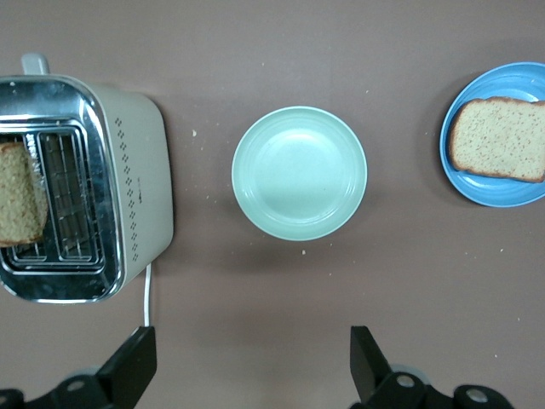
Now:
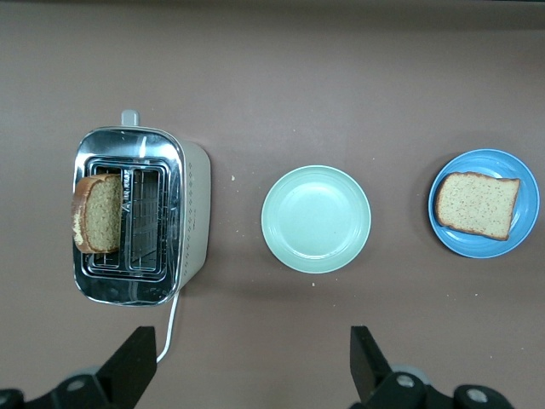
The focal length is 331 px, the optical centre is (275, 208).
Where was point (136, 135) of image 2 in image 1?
[32, 85]
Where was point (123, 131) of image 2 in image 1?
[13, 82]
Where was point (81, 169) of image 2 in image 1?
out of view
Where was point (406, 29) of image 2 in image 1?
out of view
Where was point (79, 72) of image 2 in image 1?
out of view
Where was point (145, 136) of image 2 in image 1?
[43, 87]
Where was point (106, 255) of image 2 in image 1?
[34, 244]
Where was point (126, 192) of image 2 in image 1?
[36, 165]
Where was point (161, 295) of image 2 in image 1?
[104, 288]
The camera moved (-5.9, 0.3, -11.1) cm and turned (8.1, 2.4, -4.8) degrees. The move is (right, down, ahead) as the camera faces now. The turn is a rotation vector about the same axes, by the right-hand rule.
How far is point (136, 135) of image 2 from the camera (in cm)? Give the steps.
Match in image 1: (32, 85)
Lens distortion: small
Without the rotation = (32, 85) rotated by (-8.1, -2.4, 4.8) degrees = (31, 113)
Parallax in x = 31 - 136 = -105 px
Pixels from centre = 31 - 275 = -244 px
Depth = (focal length * move right - pixels from centre * move ahead) / parallax = (331 * (-5.9) - (-244) * (-11.1)) / (-105) = (-1952.9 - 2708.4) / (-105) = -4661.3 / (-105) = 44.4 cm
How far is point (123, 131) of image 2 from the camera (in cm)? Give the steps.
Match in image 1: (13, 82)
Lens distortion: small
Without the rotation = (13, 82) rotated by (-8.1, -2.4, 4.8) degrees = (12, 109)
Parallax in x = 12 - 123 = -111 px
Pixels from centre = 12 - 275 = -263 px
Depth = (focal length * move right - pixels from centre * move ahead) / parallax = (331 * (-5.9) - (-263) * (-11.1)) / (-111) = (-1952.9 - 2919.3) / (-111) = -4872.2 / (-111) = 43.9 cm
